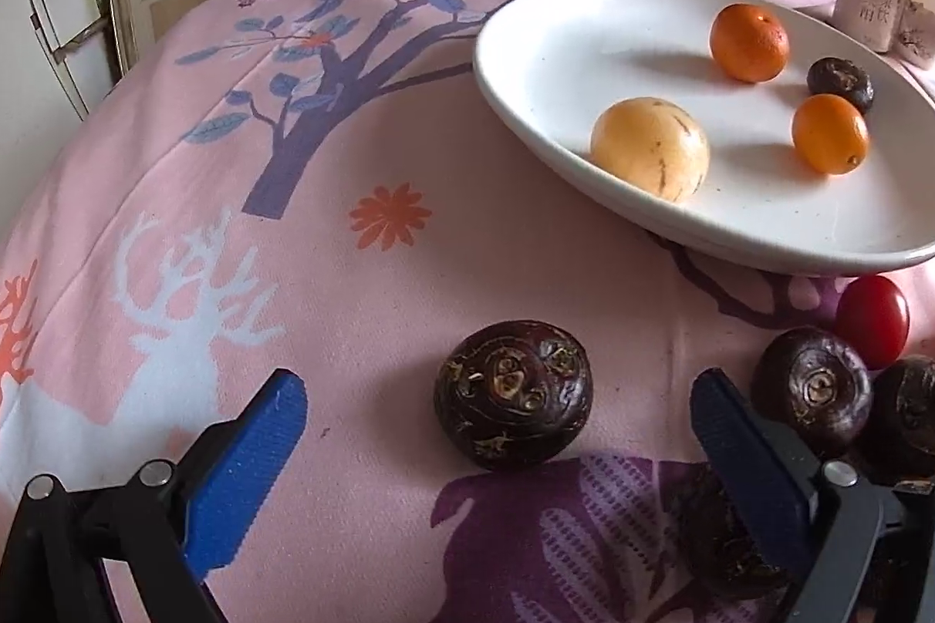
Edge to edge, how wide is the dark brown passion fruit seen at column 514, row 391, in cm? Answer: 4.1
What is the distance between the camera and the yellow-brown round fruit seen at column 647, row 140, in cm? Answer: 14.5
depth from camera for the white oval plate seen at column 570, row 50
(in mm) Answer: 247
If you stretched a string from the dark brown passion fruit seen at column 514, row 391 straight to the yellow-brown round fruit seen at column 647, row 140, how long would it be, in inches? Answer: 3.5
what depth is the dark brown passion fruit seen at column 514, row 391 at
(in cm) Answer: 11.0
